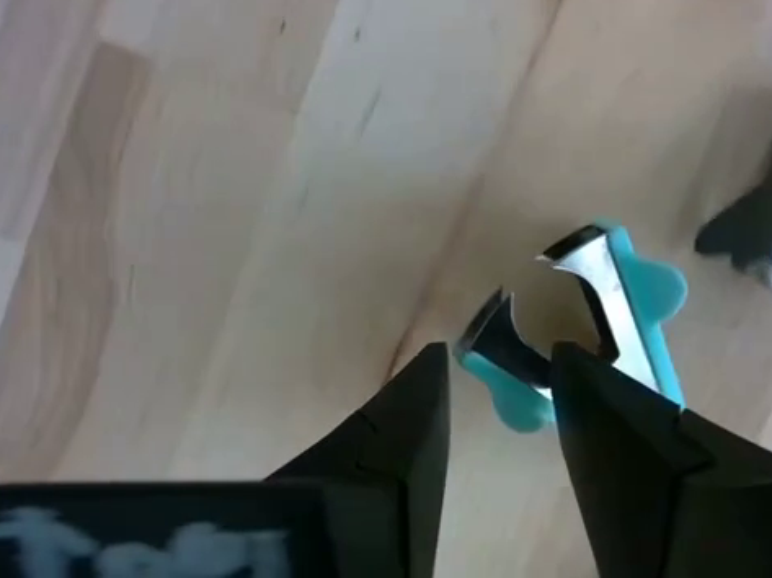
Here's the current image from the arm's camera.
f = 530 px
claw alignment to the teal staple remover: 0.027 m to the right / 0.015 m up.
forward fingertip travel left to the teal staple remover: 0.013 m.
